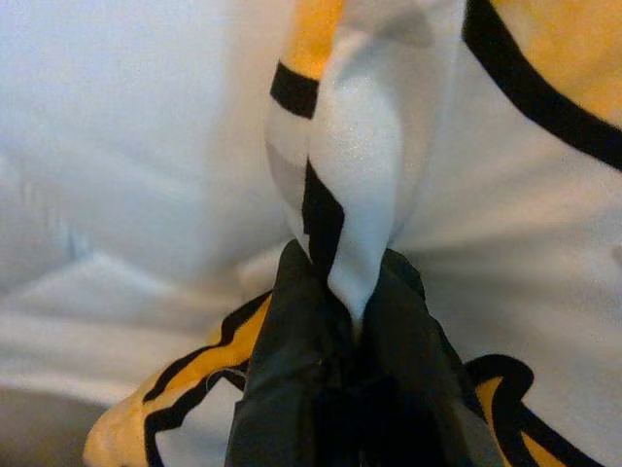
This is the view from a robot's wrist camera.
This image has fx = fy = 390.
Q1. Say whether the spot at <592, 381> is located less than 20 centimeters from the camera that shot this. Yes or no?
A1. yes

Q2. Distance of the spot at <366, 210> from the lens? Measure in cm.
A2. Somewhere near 5.8 centimeters.

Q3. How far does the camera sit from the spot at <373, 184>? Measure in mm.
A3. 58 millimeters from the camera.

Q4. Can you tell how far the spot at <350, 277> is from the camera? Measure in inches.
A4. Roughly 2.4 inches.

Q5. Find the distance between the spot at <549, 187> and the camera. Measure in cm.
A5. It's 7.0 centimeters away.

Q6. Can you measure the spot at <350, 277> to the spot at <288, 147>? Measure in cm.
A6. 2.5 centimeters or so.

